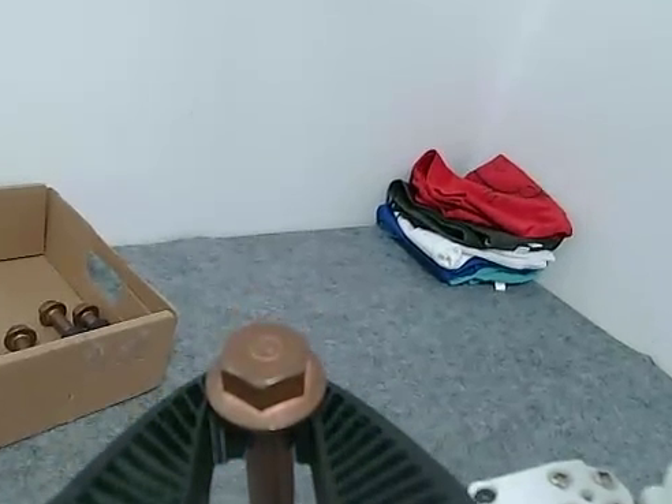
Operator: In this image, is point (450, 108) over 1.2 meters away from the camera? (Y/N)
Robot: N
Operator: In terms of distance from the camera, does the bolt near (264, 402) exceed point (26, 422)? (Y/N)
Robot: N
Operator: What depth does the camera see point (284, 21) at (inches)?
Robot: 22.3 inches
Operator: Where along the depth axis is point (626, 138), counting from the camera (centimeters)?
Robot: 68.6 centimeters
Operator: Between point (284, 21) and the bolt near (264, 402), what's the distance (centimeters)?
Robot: 51.4 centimeters
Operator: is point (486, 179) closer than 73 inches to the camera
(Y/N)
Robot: Y
